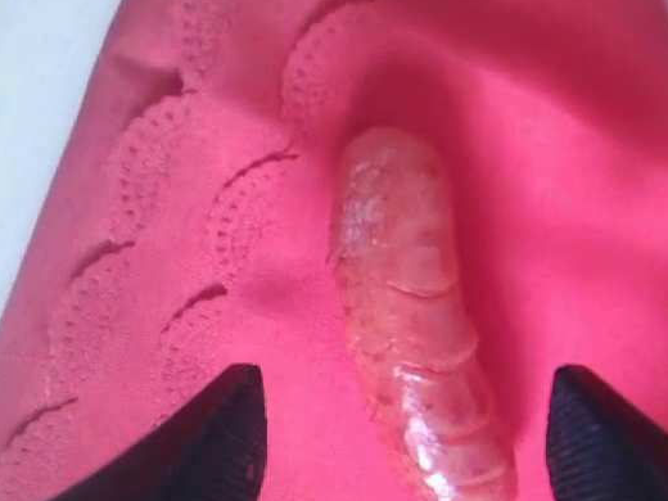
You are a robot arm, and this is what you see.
Q1. how far ahead of the gripper tips is the red sausage along its axis
Give it in inches.
A1. 0.6 in.

Q2. For the gripper to line up with the red sausage, what vertical move in the gripper frame is needed in inches?
A2. Up by 0.3 in.

